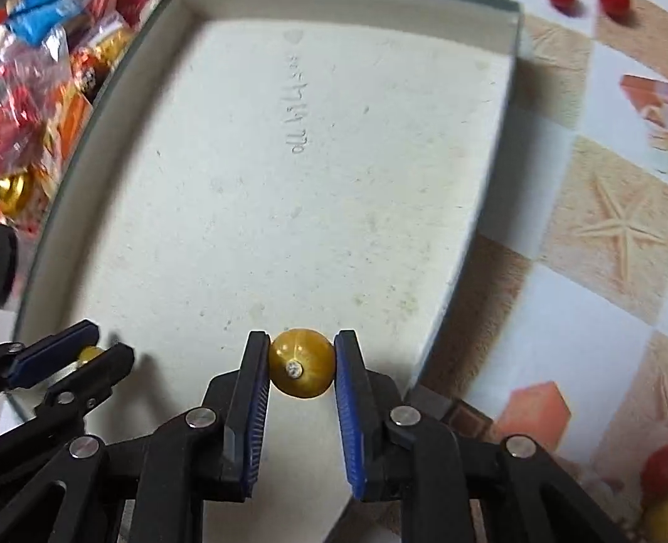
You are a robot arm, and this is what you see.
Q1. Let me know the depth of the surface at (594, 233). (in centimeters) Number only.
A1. 13.4

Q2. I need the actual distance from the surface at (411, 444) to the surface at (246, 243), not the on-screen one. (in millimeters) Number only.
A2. 124

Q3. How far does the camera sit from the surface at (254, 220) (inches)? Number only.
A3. 6.8

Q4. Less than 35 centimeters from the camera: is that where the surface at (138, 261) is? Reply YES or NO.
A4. YES

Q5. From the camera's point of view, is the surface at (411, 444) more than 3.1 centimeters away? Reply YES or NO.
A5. YES

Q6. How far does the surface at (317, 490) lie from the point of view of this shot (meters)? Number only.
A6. 0.148

